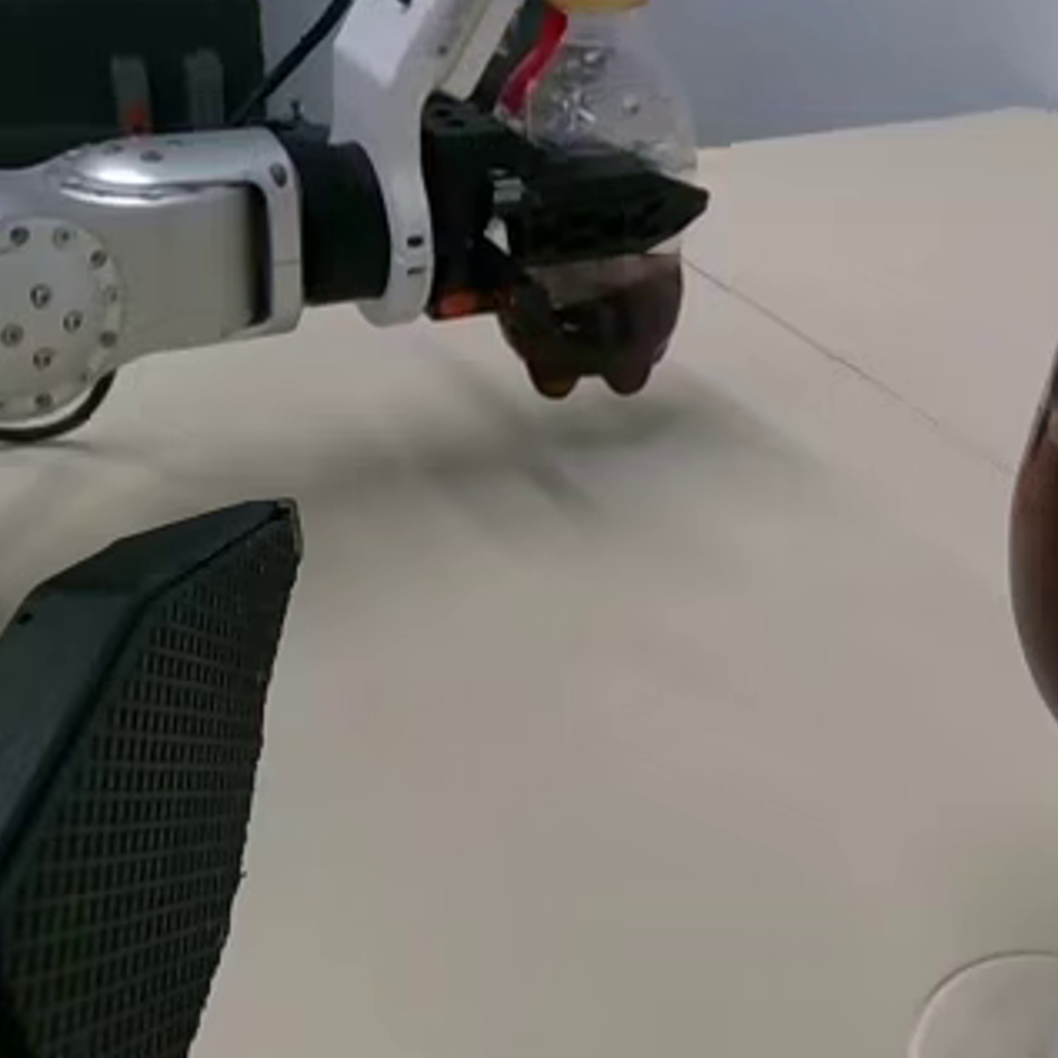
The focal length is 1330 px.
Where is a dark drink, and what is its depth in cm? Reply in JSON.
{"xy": [592, 322], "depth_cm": 44.7}
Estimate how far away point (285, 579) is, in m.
0.099
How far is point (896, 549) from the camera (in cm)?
42.2
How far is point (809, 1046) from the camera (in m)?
0.263
